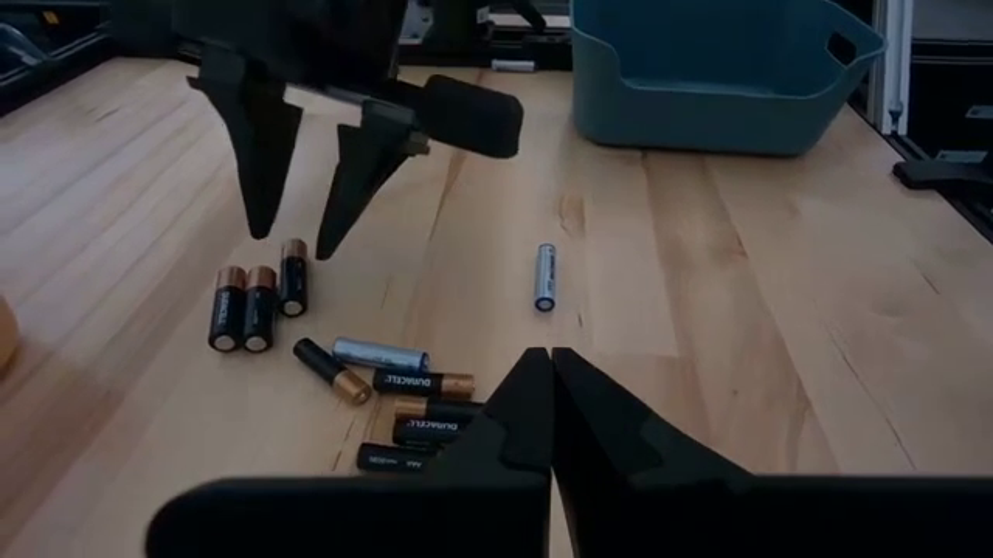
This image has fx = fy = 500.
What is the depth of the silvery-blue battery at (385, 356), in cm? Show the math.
Physical size: about 4.4 cm
Edges: (332, 348), (428, 364)
Size in the image = sqrt((428 - 332)^2 + (364 - 348)^2) = 97 px
Depth = focal length * physical size / size in the image = 500 * 4.4 / 97 = 22.7 cm
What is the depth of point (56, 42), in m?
0.476
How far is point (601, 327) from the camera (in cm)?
24.6
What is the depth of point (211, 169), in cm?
35.4
